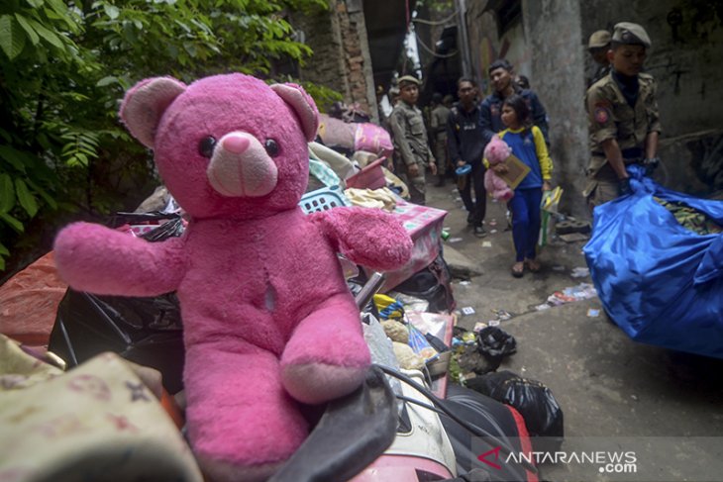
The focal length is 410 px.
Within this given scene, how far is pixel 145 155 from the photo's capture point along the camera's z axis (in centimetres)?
303

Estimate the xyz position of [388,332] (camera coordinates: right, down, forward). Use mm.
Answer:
(130, 436, 1975)

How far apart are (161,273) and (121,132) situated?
5.86 ft

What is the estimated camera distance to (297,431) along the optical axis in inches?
29.9

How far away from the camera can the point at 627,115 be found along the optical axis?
2.98 meters

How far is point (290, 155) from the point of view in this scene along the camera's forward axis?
99 centimetres

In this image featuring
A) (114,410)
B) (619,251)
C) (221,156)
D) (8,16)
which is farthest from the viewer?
(619,251)

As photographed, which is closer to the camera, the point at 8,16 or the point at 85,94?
the point at 8,16

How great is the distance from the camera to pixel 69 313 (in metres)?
1.28

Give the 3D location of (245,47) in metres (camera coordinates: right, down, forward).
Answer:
(-0.90, -1.50, 3.19)

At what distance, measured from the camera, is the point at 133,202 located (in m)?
3.20

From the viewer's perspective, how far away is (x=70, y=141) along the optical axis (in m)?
2.18

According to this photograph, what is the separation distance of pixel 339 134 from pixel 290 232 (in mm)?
3315

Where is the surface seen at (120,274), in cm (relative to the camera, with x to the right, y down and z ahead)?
(-51, 7, 87)

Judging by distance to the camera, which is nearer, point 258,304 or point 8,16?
point 258,304

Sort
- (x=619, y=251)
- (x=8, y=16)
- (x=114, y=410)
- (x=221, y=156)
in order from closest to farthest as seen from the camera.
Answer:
(x=114, y=410) < (x=221, y=156) < (x=8, y=16) < (x=619, y=251)

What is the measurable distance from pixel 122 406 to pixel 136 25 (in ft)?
7.35

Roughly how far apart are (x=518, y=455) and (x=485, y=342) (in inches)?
61.9

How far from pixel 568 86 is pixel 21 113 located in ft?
17.5

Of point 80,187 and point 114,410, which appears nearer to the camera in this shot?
point 114,410

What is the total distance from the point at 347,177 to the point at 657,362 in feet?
7.60

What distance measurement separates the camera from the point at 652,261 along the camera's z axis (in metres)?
2.12

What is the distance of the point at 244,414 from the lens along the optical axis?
0.73m
